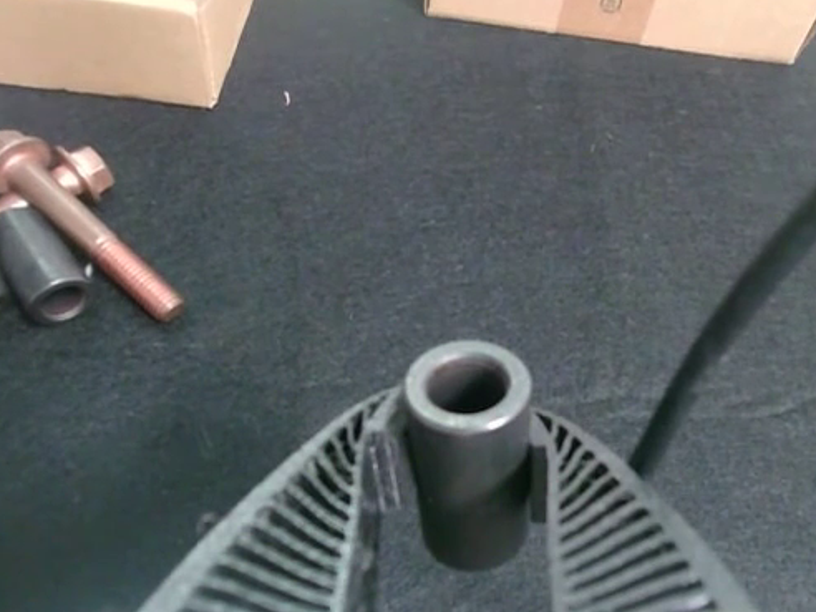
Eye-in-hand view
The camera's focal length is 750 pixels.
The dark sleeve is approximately 2.0 cm in width.
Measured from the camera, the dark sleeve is 11.8 cm away.
